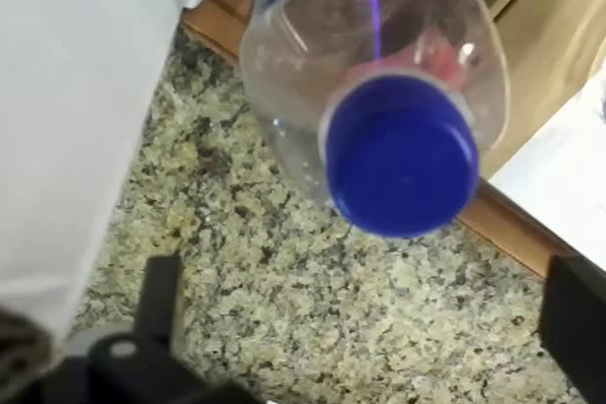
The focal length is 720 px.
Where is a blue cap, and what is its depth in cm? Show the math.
Position in the image: (400, 146)
Edges: (384, 74), (416, 236)
Size in pixels = sqrt((416 - 384)^2 + (236 - 74)^2) = 165 px
True size: about 3.4 cm
Distance from the camera = focal length * true size / size in pixels = 720 * 3.4 / 165 = 14.8 cm
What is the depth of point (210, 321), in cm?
38.0
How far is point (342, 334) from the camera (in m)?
0.383
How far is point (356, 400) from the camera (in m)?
0.407
